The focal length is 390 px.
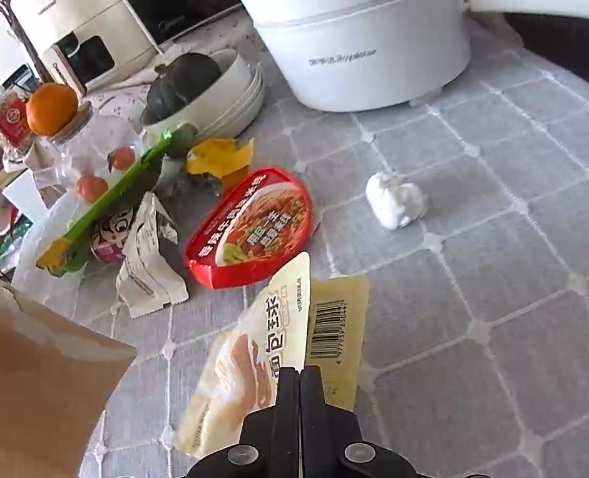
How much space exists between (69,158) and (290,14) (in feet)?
1.200

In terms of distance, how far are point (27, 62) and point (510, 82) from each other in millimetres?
900

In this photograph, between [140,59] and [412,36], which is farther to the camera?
[140,59]

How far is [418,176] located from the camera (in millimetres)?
290

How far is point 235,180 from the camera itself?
1.133 feet

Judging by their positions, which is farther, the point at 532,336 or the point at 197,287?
the point at 197,287

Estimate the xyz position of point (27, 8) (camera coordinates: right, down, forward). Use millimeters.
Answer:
(-468, -426, 472)

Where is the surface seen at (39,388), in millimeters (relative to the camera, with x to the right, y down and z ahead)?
(-138, 76, 163)

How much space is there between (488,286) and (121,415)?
274 millimetres

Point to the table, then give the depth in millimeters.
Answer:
(516, 278), 203 millimeters

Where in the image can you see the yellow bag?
(272,346)

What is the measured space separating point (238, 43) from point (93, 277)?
1.277 ft

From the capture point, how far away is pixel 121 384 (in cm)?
27.1

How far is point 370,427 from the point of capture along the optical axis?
0.186 meters

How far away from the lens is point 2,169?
0.683m

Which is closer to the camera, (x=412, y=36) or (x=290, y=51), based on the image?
(x=412, y=36)

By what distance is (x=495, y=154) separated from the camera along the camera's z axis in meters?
0.272

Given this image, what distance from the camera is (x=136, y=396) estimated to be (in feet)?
0.850

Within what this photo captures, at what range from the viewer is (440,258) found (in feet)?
0.774
